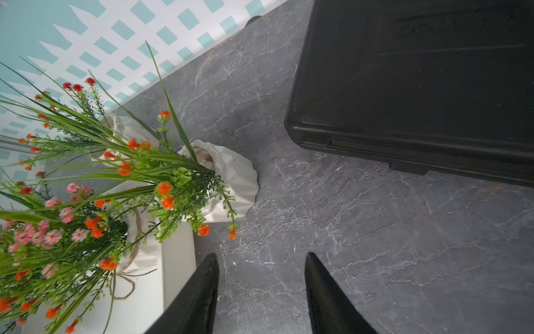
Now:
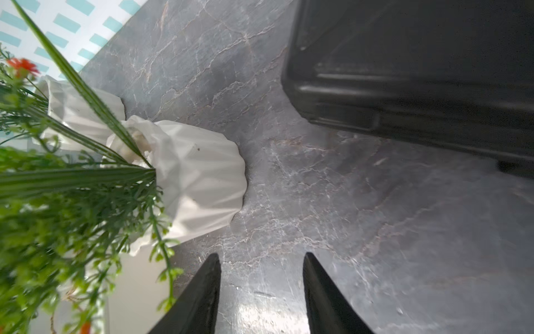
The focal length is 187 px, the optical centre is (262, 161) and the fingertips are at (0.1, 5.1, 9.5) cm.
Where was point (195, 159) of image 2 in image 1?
[233, 165]
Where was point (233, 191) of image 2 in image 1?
[251, 189]
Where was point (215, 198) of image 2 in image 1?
[243, 190]
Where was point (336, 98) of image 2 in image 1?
[311, 133]
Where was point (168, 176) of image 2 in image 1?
[222, 171]
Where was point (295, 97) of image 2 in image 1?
[291, 132]
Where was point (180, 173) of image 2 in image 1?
[226, 171]
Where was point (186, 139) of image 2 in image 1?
[227, 154]
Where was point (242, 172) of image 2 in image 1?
[255, 179]
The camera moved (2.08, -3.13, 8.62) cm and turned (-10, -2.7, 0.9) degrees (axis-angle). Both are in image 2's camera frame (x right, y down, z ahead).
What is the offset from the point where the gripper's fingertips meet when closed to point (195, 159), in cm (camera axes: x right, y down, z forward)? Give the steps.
Same point in image 1: (233, 165)
Lens distortion: small
Corrected for the turn = (233, 165) rotated by (10, 2.7, -0.9) degrees = (242, 133)
Shift in x = 242 - 195 = 47 px
Pixels from centre = 242 - 262 = -20 px
Depth = (focal length * move right - pixels from centre * move ahead) / shift = (187 * 2.08 - (-20) * 8.62) / 47 = (388.96 - (-172.4)) / 47 = 561.36 / 47 = 11.9 cm
Right of the camera = (x - centre x) * depth / focal length = (195 - 262) * 11.9 / 187 = -4.3 cm
Down from the camera = (y - centre y) * depth / focal length = (159 - 161) * 11.9 / 187 = -0.1 cm
Offset = (right, down, depth) - fingertips = (-4.3, -0.1, 11.9) - (0.1, 5.1, 9.5) = (-4.4, -5.2, 2.4) cm
Between the fingers? no
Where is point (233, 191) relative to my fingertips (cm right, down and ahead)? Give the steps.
Same point in image 1: (251, 189)
Lens distortion: small
Corrected for the turn = (251, 189) rotated by (10, 2.7, -0.9) degrees = (260, 156)
Shift in y = 156 - 191 = -35 px
Pixels from centre = 156 - 161 = -5 px
Depth = (focal length * move down - pixels from centre * move ahead) / shift = (187 * (-3.13) - (-5) * 8.62) / (-35) = (-585.31 - (-43.1)) / (-35) = -542.21 / (-35) = 15.5 cm
Right of the camera ≈ -2.4 cm
Down from the camera ≈ 2.2 cm
Offset = (right, down, depth) - fingertips = (-2.4, 2.2, 15.5) - (0.1, 5.1, 9.5) = (-2.5, -2.9, 6.0) cm
Between the fingers? no
